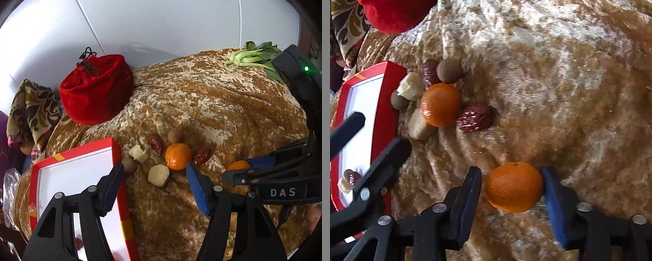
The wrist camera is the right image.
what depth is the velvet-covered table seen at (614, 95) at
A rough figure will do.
3 inches or so.
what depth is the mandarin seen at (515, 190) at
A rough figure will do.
4 inches or so.
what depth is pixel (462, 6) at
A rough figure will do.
6 inches or so.
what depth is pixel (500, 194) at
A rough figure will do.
4 inches or so.
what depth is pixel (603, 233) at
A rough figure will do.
2 inches or so.
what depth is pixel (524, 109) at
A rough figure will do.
5 inches or so.
